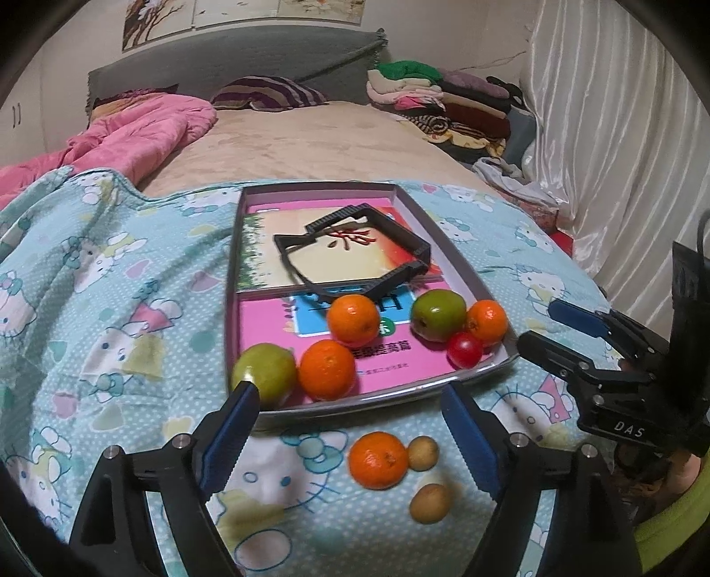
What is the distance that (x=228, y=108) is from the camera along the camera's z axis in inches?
40.34

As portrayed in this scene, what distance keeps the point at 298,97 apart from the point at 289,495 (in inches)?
59.15

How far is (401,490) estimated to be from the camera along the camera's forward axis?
0.144 m

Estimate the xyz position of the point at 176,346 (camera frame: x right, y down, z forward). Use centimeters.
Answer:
(-13.8, 2.8, 18.1)

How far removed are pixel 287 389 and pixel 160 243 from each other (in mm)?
254

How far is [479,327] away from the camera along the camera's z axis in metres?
0.204

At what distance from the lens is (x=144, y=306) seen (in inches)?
7.44

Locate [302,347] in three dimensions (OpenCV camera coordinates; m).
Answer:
(-0.037, 0.029, 0.204)

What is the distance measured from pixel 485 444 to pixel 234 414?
0.089 meters

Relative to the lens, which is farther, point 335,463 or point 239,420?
point 335,463

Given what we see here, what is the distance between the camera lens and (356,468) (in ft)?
0.463

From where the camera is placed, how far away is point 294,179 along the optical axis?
0.420m

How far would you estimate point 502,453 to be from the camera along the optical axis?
0.067 meters

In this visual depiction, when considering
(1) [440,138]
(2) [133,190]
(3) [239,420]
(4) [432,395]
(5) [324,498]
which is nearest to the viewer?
(3) [239,420]

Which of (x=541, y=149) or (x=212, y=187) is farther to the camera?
(x=541, y=149)

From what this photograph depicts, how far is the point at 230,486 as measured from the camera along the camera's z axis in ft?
0.421

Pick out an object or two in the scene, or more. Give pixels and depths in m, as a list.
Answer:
- shallow grey cardboard tray [439,246]: 0.300 m
- small orange mandarin [377,459]: 0.141 m

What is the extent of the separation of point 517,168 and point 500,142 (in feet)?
0.705
